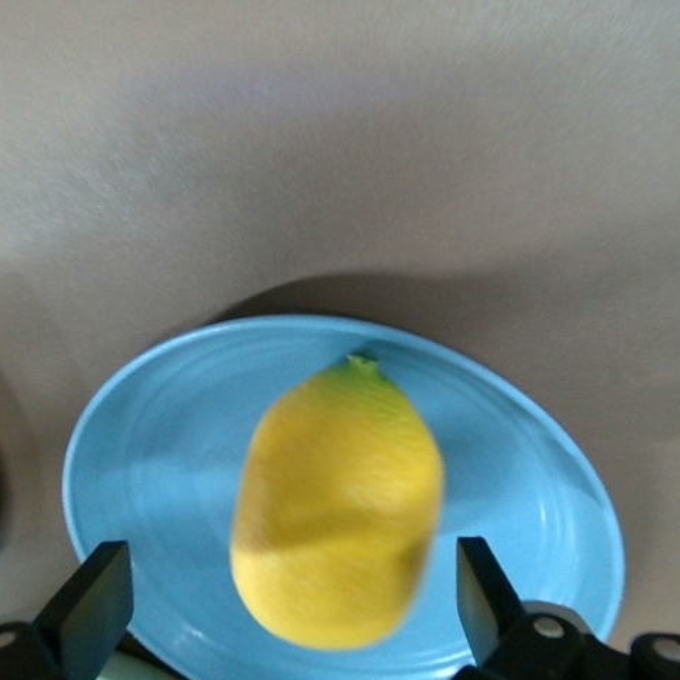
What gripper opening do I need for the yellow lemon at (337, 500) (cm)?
approximately 6.0 cm
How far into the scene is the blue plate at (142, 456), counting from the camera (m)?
approximately 0.219 m
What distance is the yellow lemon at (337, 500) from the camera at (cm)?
approximately 15.2 cm
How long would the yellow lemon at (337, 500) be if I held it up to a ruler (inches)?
approximately 3.5 in
